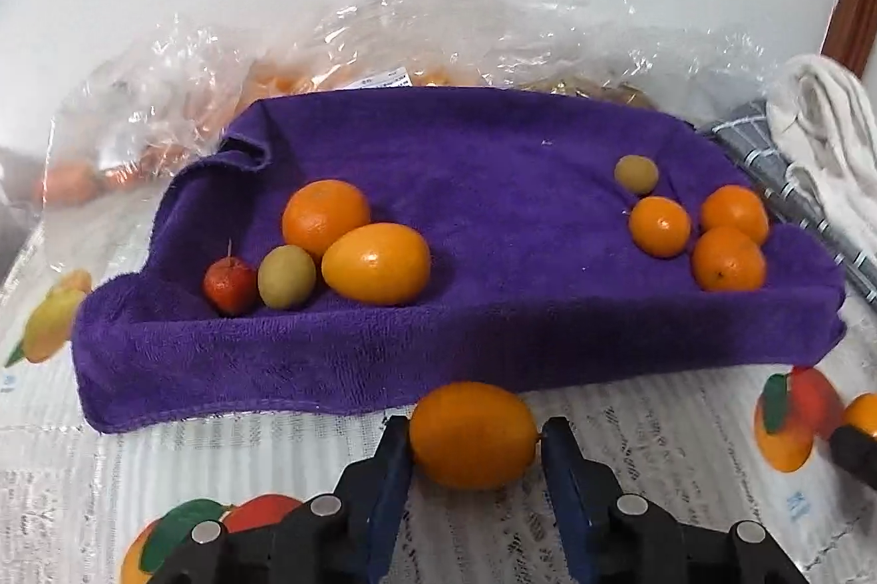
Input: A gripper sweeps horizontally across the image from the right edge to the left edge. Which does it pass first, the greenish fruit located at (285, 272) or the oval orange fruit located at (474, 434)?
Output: the oval orange fruit
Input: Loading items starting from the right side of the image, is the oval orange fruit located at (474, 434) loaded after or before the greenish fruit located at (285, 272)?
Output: before
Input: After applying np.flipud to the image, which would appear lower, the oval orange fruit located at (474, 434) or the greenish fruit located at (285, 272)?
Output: the greenish fruit
